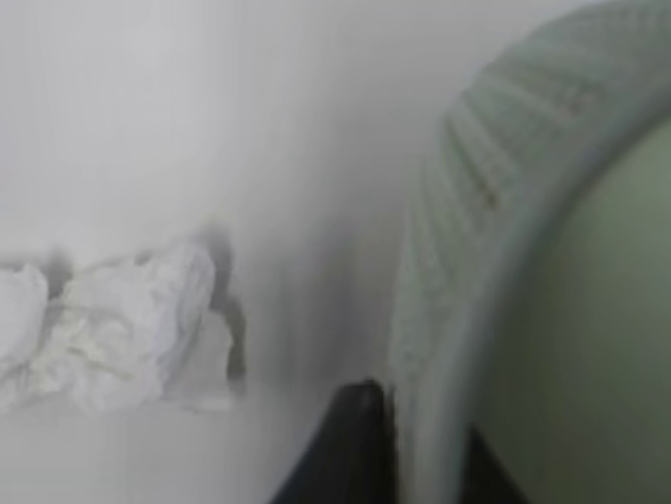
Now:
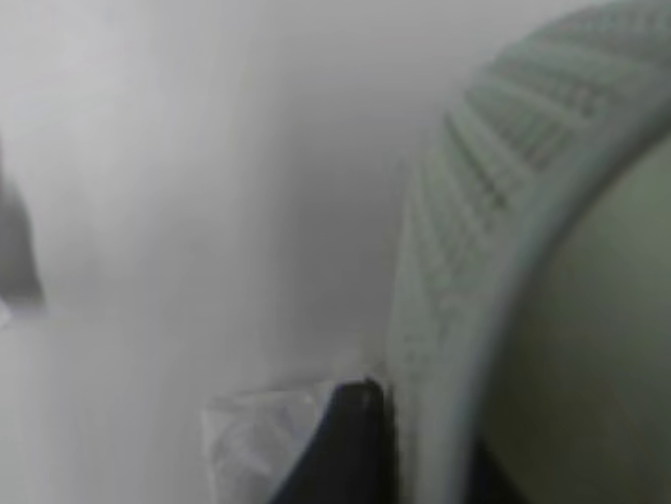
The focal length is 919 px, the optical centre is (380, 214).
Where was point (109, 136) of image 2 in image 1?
[318, 261]
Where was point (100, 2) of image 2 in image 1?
[328, 156]
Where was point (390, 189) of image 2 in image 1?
hidden
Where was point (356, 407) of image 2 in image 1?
on the gripper
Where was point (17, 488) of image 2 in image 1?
out of view
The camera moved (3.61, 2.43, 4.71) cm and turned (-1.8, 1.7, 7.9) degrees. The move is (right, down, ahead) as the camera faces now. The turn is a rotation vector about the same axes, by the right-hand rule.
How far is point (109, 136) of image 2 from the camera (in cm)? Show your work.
Match in image 1: (318, 261)
Lens distortion: small
With the camera's turn undone = (318, 261) rotated by (1.8, -1.7, -7.9) degrees = (296, 242)
Parallax in x = 296 − 109 = 187 px
Pixels from centre = 296 − 380 = -84 px
Depth = (focal length × move right − pixels from centre × move ahead) ÷ parallax = (919 × 3.61 − (-84) × 4.71) ÷ 187 = (3317.59 − (-395.64)) ÷ 187 = 3713.23 ÷ 187 = 19.9 cm
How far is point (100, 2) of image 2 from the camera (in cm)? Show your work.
Match in image 1: (328, 156)
Lens distortion: small
With the camera's turn undone = (328, 156) rotated by (1.8, -1.7, -7.9) degrees = (291, 136)
Parallax in x = 291 − 100 = 191 px
Pixels from centre = 291 − 380 = -89 px
Depth = (focal length × move right − pixels from centre × move ahead) ÷ parallax = (919 × 3.61 − (-89) × 4.71) ÷ 191 = (3317.59 − (-419.19)) ÷ 191 = 3736.78 ÷ 191 = 19.6 cm
